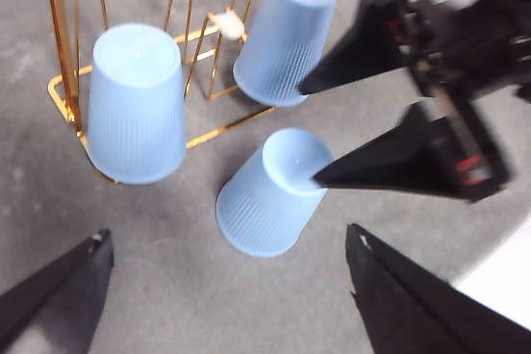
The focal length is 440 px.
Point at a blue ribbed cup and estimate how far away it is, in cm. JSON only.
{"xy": [137, 106], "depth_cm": 29.2}
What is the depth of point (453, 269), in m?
0.426
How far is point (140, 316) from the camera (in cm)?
34.4
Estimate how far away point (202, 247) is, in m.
0.382
